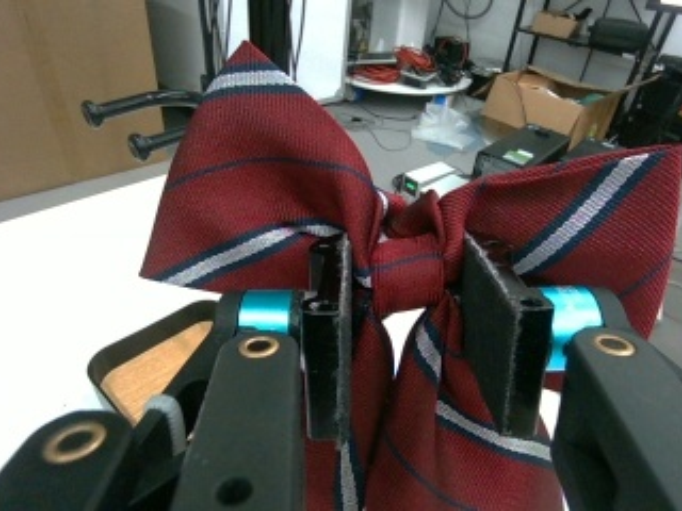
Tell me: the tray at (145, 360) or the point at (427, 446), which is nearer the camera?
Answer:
The point at (427, 446) is closest.
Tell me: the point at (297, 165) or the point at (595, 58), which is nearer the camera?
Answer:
The point at (297, 165) is closest.
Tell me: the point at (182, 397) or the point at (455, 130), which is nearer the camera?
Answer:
The point at (182, 397) is closest.
